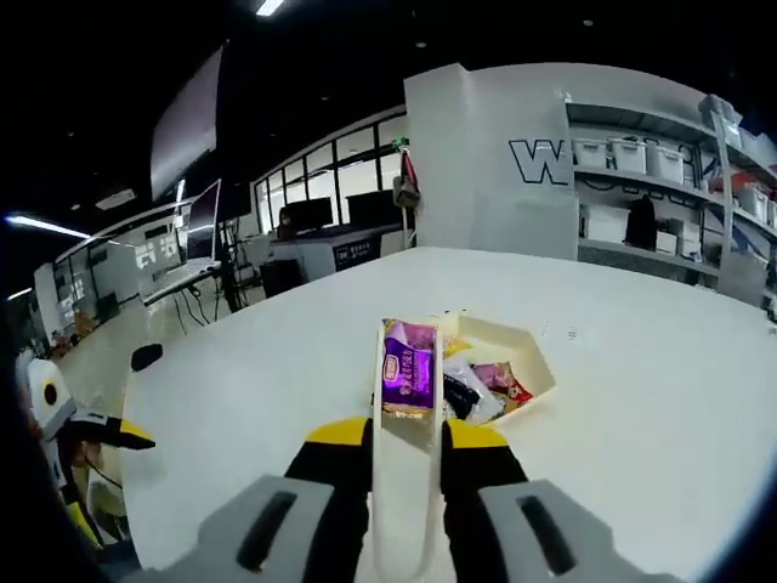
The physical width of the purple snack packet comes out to 0.028 meters.
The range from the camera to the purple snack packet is 0.150 meters.
